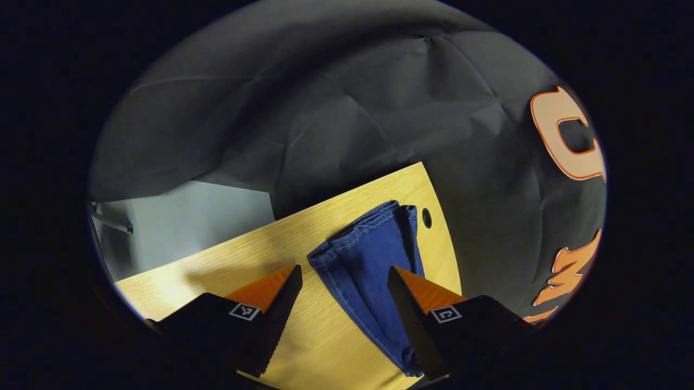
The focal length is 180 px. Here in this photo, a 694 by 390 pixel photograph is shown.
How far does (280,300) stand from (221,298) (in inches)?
1.58

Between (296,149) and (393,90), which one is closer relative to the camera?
(393,90)

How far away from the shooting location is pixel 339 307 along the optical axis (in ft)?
0.629

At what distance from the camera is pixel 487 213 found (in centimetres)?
43.7

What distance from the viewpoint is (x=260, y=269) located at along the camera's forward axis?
14.9 cm

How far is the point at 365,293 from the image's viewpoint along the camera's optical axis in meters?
0.219

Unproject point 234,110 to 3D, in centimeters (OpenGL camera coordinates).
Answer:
(-31.7, 28.2, -35.7)

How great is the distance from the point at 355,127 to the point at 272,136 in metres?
0.304

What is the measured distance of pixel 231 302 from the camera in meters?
0.067

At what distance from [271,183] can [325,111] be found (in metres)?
0.521

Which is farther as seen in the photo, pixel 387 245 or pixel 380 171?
pixel 380 171

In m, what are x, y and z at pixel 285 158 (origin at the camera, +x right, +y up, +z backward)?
(-0.255, 0.191, -0.682)

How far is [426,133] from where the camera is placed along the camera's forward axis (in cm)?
48.0

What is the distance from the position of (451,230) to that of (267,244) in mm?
645

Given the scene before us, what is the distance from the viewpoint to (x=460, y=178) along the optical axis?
48.0 cm

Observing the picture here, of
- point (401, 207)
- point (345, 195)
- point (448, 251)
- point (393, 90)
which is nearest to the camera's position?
point (345, 195)

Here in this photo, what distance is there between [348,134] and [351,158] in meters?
0.106

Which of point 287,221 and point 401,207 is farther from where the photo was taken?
point 401,207

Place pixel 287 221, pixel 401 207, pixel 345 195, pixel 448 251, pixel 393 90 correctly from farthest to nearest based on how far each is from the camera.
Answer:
pixel 448 251 → pixel 393 90 → pixel 401 207 → pixel 345 195 → pixel 287 221

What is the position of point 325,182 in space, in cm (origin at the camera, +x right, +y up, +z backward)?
(-9.0, 7.5, -73.3)

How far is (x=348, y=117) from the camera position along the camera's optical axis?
51.3cm

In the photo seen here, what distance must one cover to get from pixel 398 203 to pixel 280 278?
0.275m

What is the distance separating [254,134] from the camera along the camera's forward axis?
0.510 m
